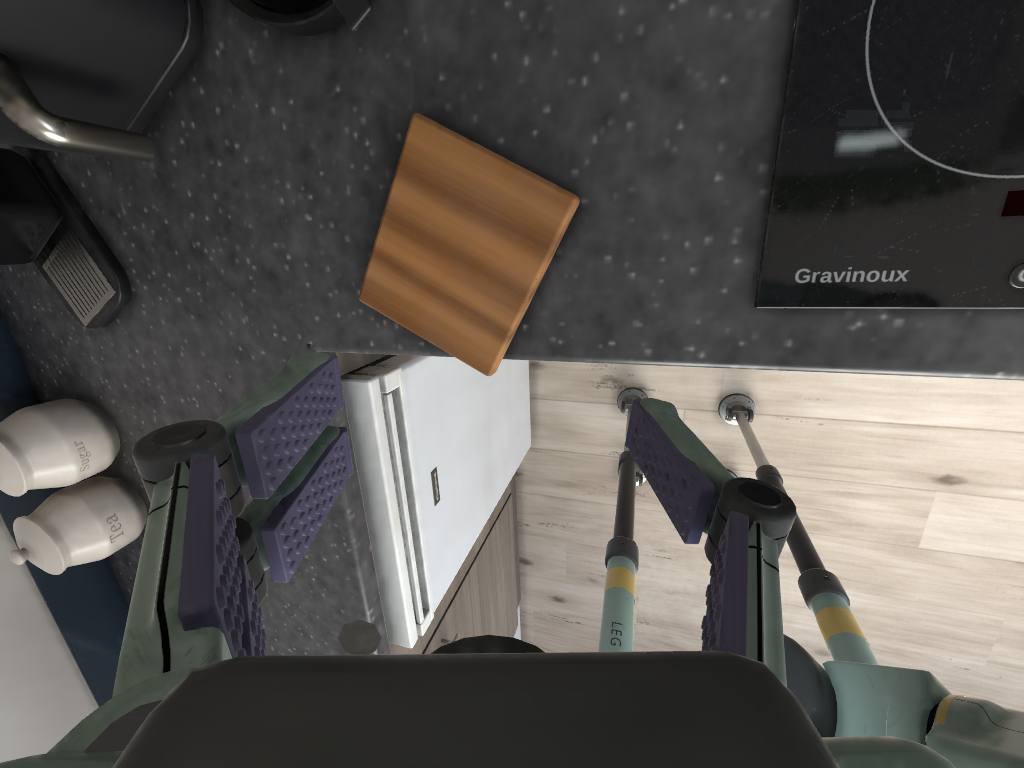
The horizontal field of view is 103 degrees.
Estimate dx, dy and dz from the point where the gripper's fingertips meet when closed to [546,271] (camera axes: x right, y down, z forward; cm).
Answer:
(4.0, -12.3, 26.2)

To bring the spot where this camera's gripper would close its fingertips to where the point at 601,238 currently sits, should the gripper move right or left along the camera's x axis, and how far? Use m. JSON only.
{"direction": "right", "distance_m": 0.088}

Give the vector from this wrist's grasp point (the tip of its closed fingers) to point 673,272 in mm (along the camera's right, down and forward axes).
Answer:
(149, -114, 229)

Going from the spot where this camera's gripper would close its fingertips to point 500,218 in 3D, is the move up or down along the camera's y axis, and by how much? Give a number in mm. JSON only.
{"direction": "up", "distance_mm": 165}

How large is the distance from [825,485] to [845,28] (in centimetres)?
130.6

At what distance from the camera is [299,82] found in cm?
40.8

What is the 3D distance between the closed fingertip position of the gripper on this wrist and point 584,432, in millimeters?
1312

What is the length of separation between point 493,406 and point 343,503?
0.512m

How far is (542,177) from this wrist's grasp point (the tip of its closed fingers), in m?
0.312

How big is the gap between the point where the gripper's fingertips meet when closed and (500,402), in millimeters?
963

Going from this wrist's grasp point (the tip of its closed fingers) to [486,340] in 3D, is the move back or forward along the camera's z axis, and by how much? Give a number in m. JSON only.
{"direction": "forward", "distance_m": 0.281}

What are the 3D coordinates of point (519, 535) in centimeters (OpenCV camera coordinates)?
(3.0, 60.2, 163.4)

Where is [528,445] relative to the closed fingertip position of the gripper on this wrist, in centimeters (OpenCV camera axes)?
(6.3, 19.4, 127.0)

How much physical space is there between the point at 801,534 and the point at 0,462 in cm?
121.3

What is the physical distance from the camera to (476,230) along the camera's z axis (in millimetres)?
381

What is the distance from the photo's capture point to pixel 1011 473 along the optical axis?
108.0 cm

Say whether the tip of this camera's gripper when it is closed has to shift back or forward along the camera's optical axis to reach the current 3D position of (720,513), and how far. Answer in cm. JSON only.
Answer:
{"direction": "back", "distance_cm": 3.6}

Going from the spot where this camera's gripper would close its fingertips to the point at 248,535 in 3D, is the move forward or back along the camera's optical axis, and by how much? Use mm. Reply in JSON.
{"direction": "back", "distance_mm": 39}

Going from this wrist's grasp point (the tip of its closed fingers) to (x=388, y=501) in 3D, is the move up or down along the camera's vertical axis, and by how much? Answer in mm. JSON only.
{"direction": "down", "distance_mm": 164}

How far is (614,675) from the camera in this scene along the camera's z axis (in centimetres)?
2.0
